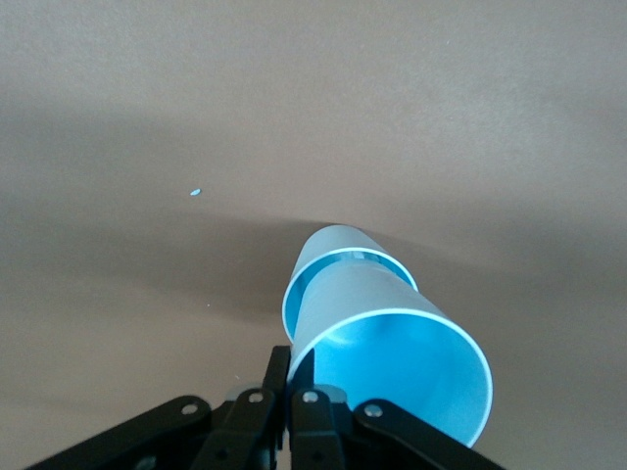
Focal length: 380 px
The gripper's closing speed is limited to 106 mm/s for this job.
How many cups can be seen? There are two cups.
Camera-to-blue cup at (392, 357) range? Its depth is about 19.9cm.
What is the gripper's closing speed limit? 106 mm/s
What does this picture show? A black gripper is at the edge of a light blue cup, which sits partly inside another one on a plain greyish-brown surface.
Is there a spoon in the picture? No, there isn't.
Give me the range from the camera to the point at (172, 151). The point at (172, 151) sits about 25.9cm away.
